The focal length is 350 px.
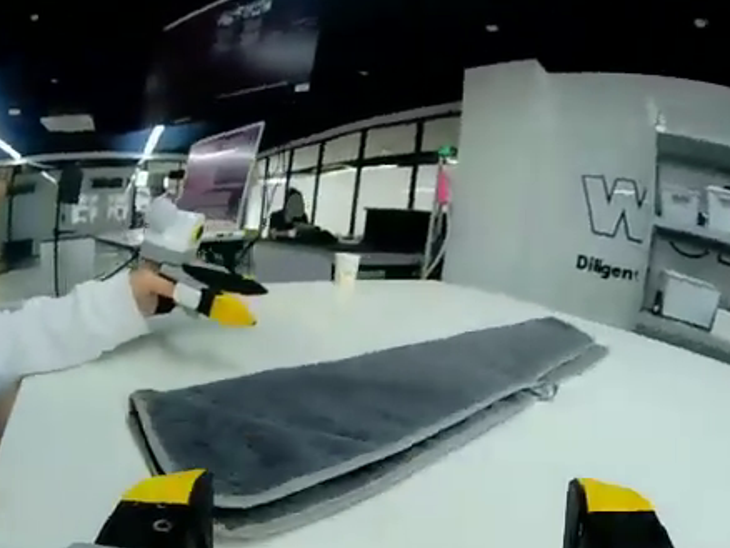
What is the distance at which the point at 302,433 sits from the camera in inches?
9.27

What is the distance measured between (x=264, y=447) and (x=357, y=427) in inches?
3.00

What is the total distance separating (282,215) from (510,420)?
3.446m

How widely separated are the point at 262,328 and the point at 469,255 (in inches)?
102.49

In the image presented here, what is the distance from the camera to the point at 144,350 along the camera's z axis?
14.31 inches

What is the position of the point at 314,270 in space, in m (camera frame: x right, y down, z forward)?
(-0.371, -0.027, 2.567)

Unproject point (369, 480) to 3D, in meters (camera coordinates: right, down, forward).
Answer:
(0.002, 0.131, 0.197)

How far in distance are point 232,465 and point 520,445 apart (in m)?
0.227

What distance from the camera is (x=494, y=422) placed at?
0.285m

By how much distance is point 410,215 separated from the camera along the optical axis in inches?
155.77

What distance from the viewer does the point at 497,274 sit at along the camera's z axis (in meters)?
2.744

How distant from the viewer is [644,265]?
4.909 feet

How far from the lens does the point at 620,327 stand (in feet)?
6.734

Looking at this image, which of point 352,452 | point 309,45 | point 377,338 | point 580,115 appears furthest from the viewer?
point 580,115

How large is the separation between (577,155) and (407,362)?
270.4cm

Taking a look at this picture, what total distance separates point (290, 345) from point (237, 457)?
0.250m

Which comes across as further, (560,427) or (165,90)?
(165,90)

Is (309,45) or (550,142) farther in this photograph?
(550,142)

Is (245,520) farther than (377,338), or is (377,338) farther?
(377,338)

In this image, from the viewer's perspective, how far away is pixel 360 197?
190.36 inches

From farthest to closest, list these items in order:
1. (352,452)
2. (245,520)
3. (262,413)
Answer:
(262,413) > (352,452) > (245,520)

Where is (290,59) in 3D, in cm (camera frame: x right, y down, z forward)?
(-15.4, -45.0, 62.1)

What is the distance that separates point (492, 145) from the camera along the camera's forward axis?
2.707 m
